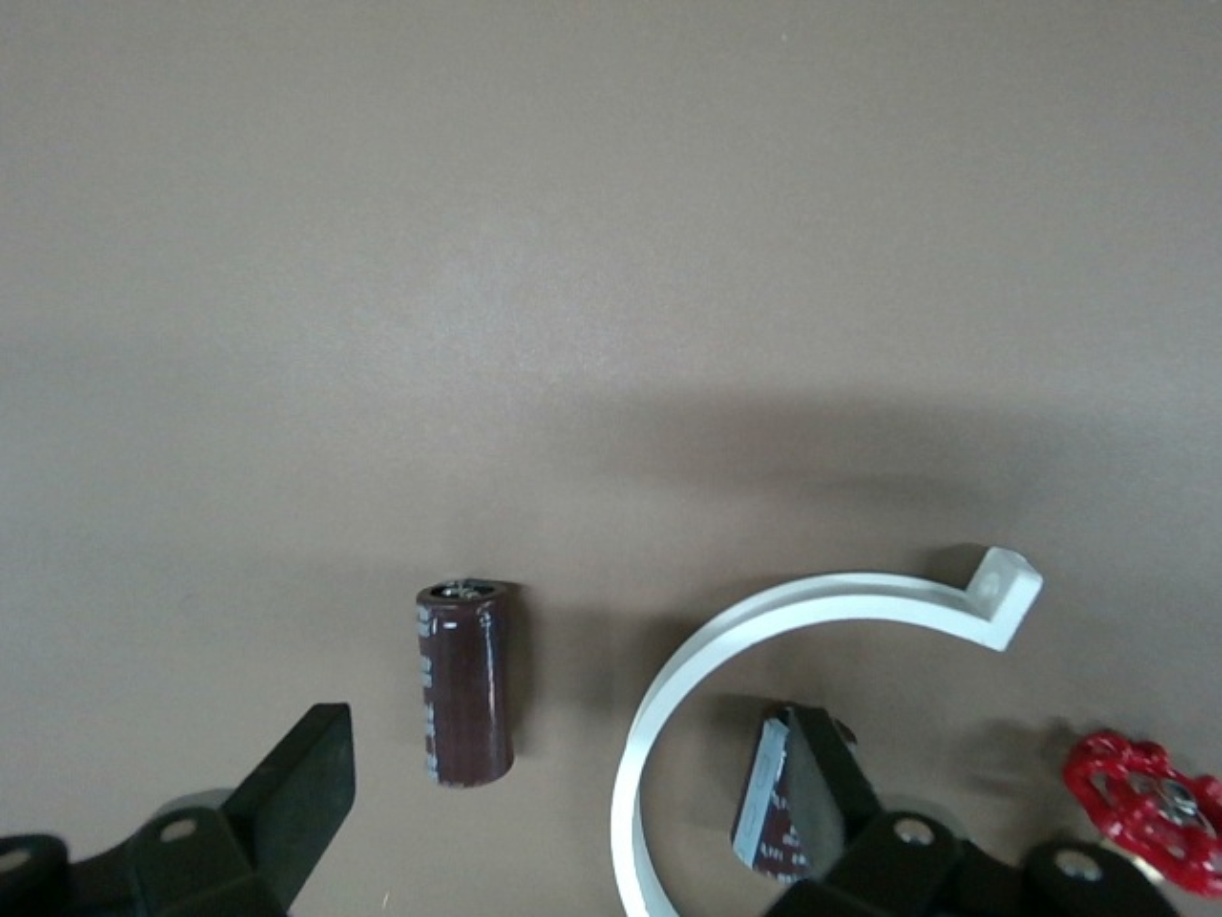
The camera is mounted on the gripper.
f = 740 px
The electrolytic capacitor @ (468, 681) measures 2.8 centimetres across.
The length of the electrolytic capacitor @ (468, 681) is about 6.6 centimetres.
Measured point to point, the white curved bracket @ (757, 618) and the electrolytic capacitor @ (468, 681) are 9.4 centimetres apart.
